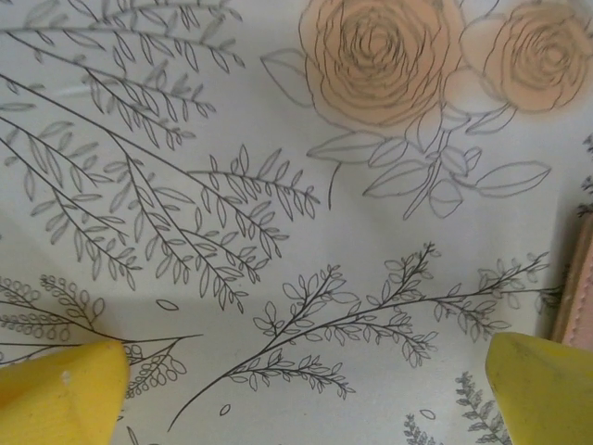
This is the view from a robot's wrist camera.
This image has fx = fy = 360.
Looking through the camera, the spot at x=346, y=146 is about 3.6 inches away.
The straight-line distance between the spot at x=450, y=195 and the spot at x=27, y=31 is 4.3 inches.
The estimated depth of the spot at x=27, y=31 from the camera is 3.2 inches.
